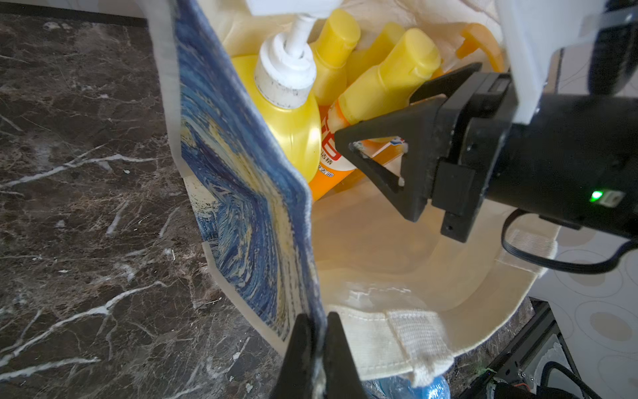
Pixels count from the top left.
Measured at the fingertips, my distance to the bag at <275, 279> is 0.03 m.
